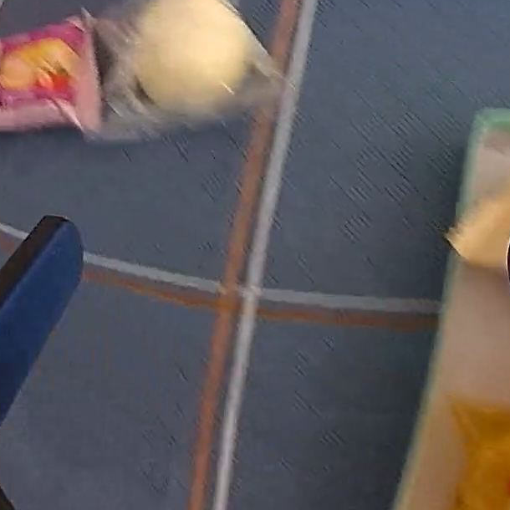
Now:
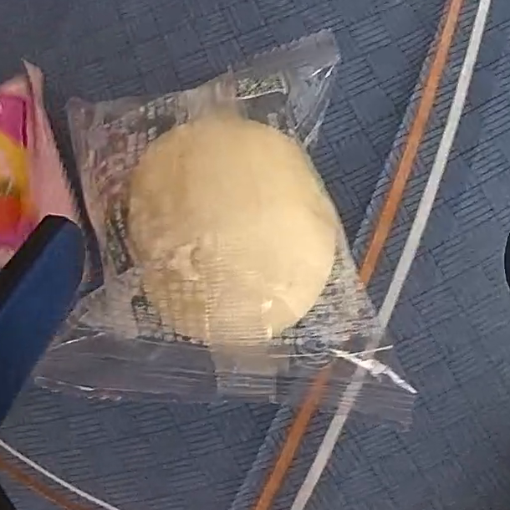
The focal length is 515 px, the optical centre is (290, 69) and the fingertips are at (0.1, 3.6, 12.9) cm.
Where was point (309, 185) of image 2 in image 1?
[233, 19]
